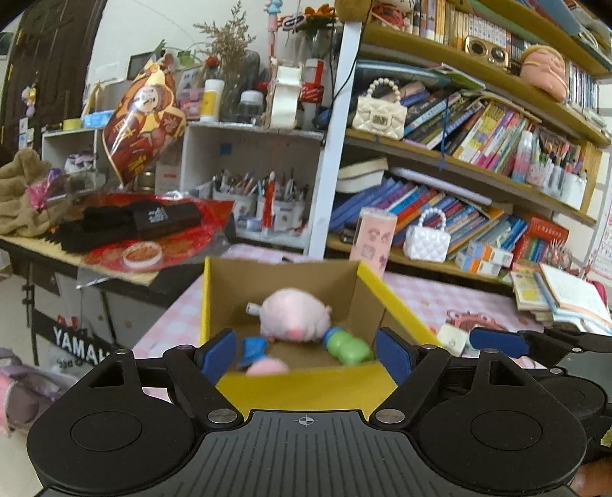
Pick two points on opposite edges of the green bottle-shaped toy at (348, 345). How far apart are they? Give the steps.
Actual size ≈ 3.9 cm
Edge pixels: (336, 358), (356, 337)
Size in the image = √((356 − 336)² + (358 − 337)²) = 29 px
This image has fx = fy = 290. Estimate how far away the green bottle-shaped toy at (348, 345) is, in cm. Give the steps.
Distance from the camera = focal length × actual size / size in the image = 290 × 3.9 / 29 = 39.0 cm
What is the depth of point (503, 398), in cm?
5.7
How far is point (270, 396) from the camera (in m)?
0.215
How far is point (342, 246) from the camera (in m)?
0.734
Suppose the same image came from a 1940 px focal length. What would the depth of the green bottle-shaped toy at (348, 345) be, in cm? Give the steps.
Distance from the camera = focal length × actual size / size in the image = 1940 × 3.9 / 29 = 260.9 cm
